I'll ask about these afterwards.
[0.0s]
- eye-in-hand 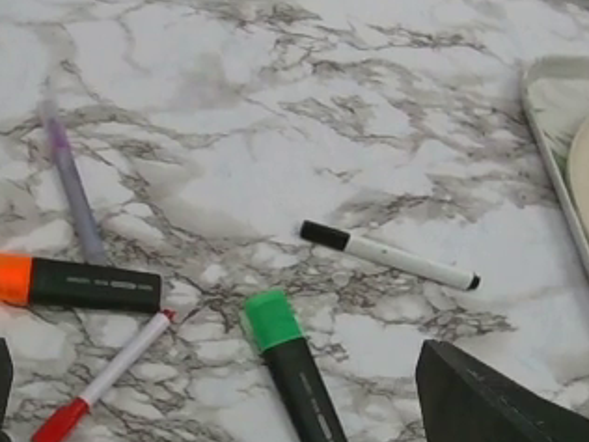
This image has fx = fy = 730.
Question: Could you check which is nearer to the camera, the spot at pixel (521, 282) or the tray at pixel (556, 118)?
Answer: The spot at pixel (521, 282) sits closer.

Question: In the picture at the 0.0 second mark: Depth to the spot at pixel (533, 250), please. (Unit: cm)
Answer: I'd estimate 52.4 cm.

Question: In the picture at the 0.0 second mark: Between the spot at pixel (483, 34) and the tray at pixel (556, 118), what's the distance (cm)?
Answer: I get 9.6 cm.

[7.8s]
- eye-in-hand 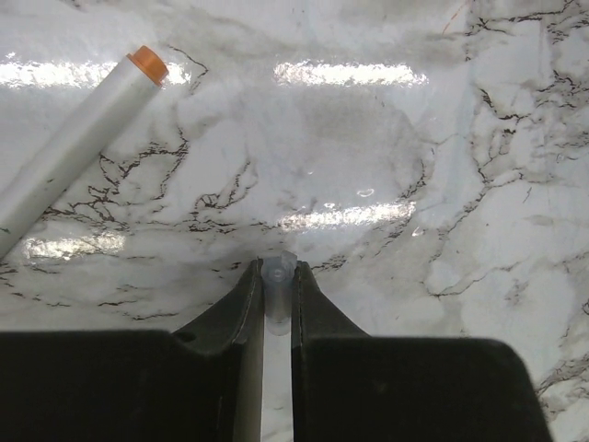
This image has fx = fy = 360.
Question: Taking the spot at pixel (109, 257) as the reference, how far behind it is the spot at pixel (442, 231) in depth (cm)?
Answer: By about 3.7 cm.

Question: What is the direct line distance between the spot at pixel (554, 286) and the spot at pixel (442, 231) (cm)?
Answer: Close to 8.9 cm.

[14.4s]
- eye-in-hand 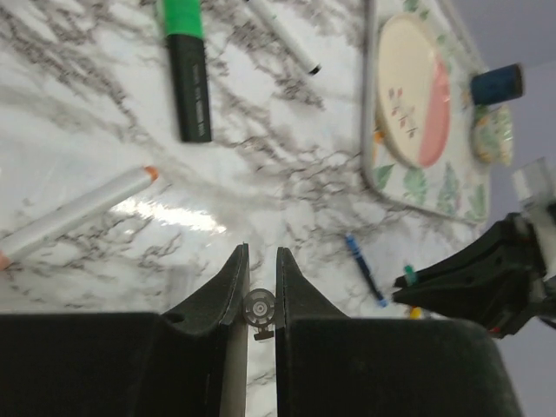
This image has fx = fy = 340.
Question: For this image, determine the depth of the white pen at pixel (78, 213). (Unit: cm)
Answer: Its depth is about 19.4 cm.

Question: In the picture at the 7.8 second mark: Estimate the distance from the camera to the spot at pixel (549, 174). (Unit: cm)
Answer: The depth is 18.0 cm.

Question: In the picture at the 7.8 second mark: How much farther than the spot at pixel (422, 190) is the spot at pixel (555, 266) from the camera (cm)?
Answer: 3.6 cm farther.

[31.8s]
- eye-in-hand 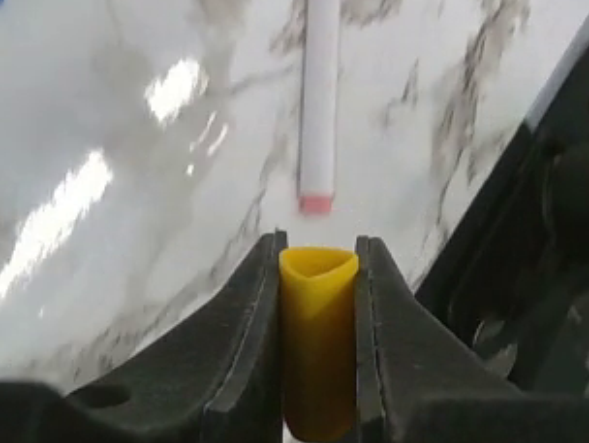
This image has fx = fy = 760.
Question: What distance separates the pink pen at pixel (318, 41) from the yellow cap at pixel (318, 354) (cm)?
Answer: 18.0 cm

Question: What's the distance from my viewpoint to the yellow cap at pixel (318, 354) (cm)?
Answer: The camera is 12.1 cm from the yellow cap at pixel (318, 354).

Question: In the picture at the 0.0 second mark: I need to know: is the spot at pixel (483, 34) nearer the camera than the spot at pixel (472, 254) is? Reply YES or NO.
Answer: NO

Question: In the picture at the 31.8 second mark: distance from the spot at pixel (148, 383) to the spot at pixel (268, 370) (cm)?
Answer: 2.8 cm or so.

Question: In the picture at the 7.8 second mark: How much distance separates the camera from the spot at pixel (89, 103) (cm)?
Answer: It's about 11.7 cm away.

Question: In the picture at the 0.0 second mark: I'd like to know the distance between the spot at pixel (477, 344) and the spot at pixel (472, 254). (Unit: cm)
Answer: ~6.6 cm

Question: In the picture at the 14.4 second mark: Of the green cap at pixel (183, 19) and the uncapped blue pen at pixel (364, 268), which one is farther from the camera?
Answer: The farther one is the uncapped blue pen.

